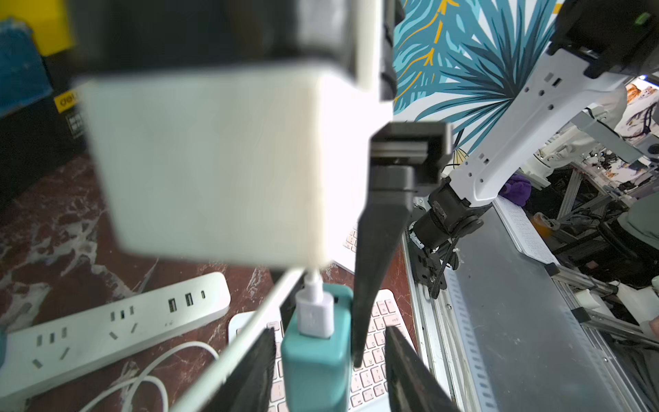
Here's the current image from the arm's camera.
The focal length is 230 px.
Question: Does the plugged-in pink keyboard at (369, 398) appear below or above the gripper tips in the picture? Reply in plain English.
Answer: The plugged-in pink keyboard at (369, 398) appears below the gripper tips in the picture.

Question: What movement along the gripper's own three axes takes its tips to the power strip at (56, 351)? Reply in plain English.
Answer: 20.8 centimeters to the left, 8.4 centimeters down and 4.7 centimeters forward.

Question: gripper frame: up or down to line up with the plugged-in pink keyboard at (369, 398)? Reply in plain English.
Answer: It's down.

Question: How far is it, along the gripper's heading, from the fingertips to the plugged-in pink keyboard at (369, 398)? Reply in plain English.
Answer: Approx. 8.2 centimeters.

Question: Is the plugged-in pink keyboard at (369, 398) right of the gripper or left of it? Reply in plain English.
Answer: I'd say right.

